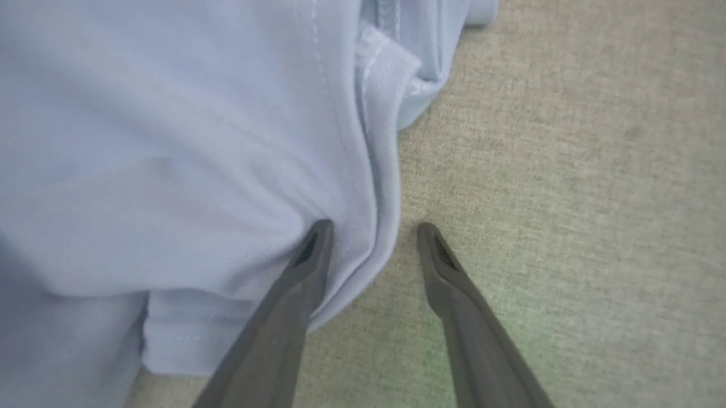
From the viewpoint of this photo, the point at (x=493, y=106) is 10.0 centimeters away.
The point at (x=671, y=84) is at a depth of 9.5 centimeters.
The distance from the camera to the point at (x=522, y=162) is 9.8 centimeters.
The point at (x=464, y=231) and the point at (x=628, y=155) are 6.2 centimeters apart.
